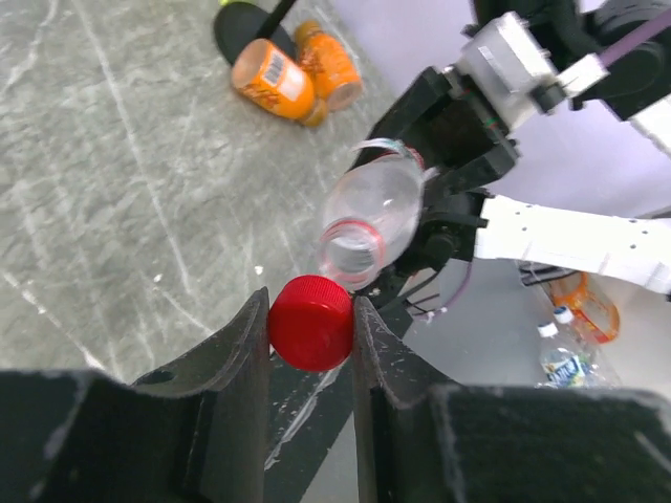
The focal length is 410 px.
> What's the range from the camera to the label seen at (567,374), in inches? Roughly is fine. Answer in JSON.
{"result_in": 27}
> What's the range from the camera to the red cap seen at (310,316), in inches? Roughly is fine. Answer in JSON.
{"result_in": 5}
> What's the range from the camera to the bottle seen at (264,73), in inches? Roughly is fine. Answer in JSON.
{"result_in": 17}
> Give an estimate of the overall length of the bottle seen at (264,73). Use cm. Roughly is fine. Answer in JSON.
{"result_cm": 12}
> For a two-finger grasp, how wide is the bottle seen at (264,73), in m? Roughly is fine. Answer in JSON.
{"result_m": 0.06}
